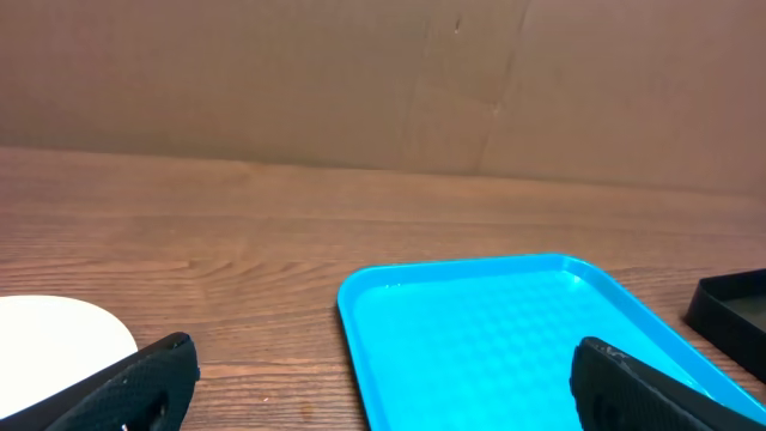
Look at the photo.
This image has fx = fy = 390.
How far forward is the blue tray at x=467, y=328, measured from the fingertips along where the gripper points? Around 194 millimeters
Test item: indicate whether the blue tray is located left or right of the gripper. Right
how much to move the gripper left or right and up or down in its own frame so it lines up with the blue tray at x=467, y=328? 74 millimeters right, 167 millimeters down
